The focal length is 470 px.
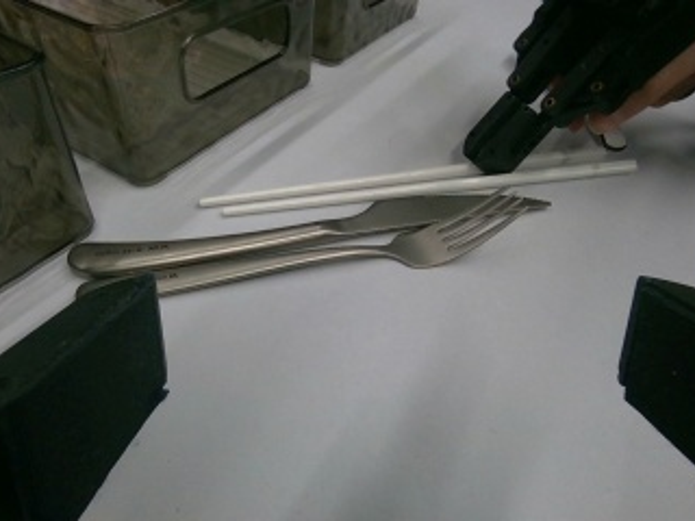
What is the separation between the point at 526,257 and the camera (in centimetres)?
22.5

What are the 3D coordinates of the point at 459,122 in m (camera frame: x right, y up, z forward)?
(0.073, 0.089, 0.304)

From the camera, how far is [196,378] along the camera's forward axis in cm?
16.5

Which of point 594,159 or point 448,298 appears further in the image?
point 594,159

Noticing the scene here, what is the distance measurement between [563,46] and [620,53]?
3.4 centimetres

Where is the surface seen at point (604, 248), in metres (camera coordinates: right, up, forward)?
(0.130, 0.006, 0.236)

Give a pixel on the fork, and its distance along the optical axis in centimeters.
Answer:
[433,246], 21.9 centimeters

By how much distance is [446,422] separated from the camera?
6.45 inches

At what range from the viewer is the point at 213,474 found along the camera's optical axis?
5.67 inches

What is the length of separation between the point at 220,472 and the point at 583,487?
117mm

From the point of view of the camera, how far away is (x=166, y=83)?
0.687ft

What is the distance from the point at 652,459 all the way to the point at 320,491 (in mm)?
116

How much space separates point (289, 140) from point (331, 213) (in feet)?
0.214

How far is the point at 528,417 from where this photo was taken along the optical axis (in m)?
0.168

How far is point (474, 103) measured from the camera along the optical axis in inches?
12.76

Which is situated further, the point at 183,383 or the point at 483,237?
the point at 483,237

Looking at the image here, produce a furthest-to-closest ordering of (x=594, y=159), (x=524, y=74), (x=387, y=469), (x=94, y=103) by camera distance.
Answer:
(x=594, y=159), (x=524, y=74), (x=94, y=103), (x=387, y=469)

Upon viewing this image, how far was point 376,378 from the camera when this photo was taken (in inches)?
6.80
